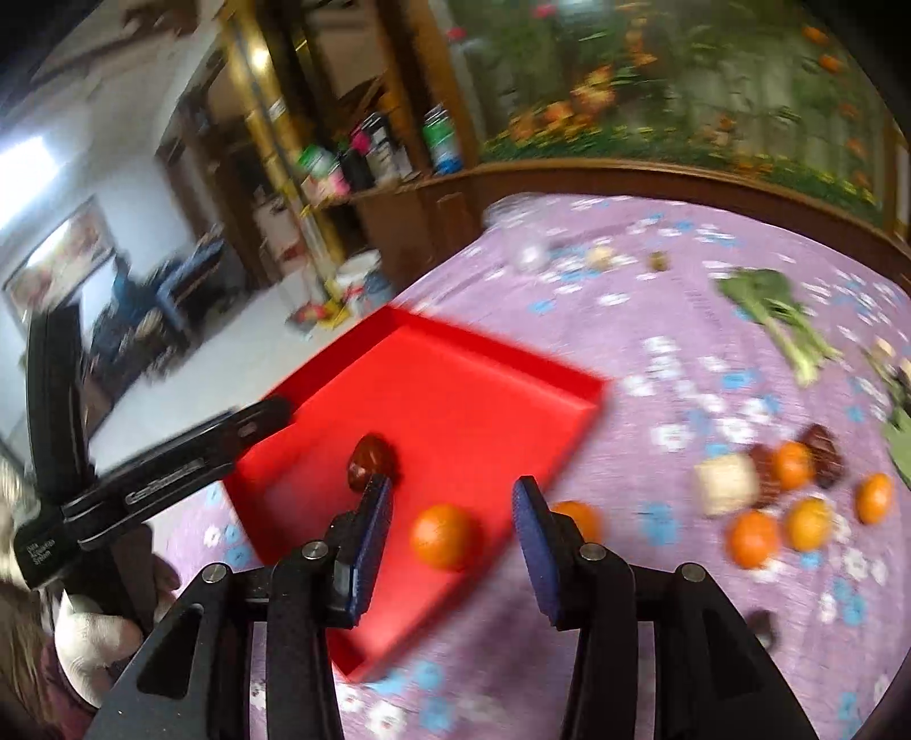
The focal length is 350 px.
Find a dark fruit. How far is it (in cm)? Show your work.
Location: (371, 458)
Endpoints: (347, 470), (394, 451)
Size in pixels = √((394 - 347)² + (470 - 451)²) = 51 px
True size ≈ 3.5 cm
Distance from the camera = focal length × true size / size in pixels = 350 × 3.5 / 51 = 24.0 cm
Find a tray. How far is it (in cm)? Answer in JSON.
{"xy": [472, 412], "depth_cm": 26.2}
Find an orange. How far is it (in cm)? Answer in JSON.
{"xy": [444, 533], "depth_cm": 16.6}
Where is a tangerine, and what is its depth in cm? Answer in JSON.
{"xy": [586, 517], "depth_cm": 16.2}
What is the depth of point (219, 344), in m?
2.594
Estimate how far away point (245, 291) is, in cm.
336.6
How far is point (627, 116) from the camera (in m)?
0.825
